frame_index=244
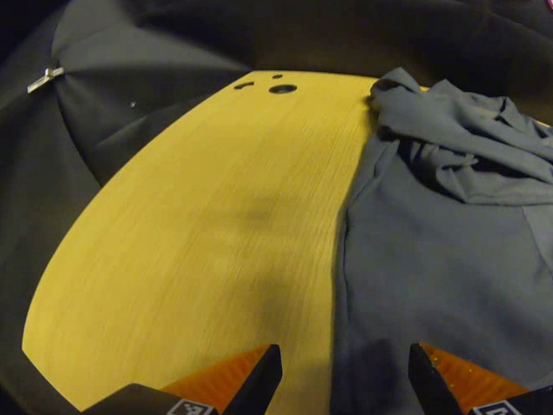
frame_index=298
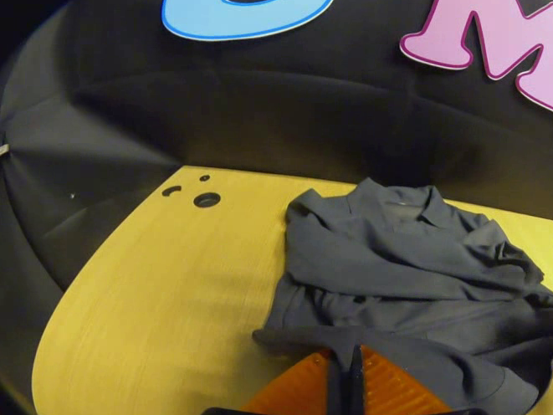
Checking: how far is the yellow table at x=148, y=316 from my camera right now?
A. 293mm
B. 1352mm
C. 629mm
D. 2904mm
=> A
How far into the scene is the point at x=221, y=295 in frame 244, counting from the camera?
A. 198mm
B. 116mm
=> A
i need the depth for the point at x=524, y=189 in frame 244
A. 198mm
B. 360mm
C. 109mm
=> A
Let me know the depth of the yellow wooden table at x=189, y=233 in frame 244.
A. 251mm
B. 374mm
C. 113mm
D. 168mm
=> A
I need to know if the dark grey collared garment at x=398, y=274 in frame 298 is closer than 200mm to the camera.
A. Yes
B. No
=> B
